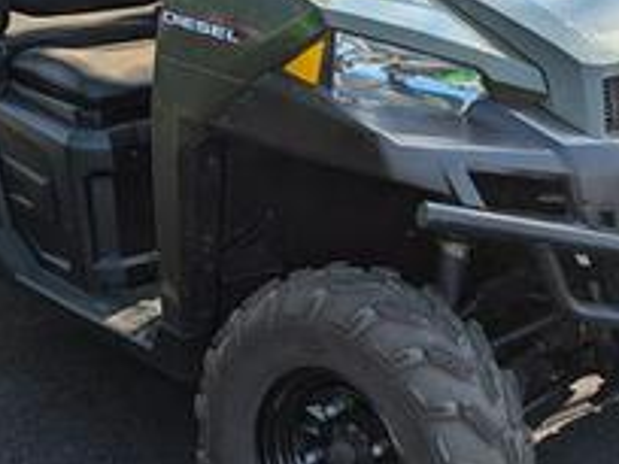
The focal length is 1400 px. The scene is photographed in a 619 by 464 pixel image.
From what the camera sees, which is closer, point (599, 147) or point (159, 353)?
point (599, 147)

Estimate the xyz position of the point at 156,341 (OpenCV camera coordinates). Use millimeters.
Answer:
(-364, 258, 3314)

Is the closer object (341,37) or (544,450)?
(341,37)

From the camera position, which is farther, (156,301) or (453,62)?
(156,301)

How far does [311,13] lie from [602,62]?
1.84 ft

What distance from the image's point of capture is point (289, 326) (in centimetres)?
282

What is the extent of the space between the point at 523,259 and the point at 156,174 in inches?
33.0

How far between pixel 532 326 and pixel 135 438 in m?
1.23

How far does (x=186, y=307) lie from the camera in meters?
3.21

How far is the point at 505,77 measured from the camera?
2678 millimetres

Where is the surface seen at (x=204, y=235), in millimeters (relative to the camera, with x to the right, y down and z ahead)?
(-236, 6, 3135)

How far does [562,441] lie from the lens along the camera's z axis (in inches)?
150

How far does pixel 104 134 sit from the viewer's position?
3.45 metres

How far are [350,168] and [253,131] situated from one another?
0.26m

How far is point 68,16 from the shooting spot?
415cm

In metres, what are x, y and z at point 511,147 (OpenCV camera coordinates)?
(0.37, -0.16, 2.64)

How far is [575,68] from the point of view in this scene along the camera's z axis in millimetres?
2657

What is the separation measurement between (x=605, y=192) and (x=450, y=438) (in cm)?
53

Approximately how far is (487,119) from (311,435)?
0.78 meters

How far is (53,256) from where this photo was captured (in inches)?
145

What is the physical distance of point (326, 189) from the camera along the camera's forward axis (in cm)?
315
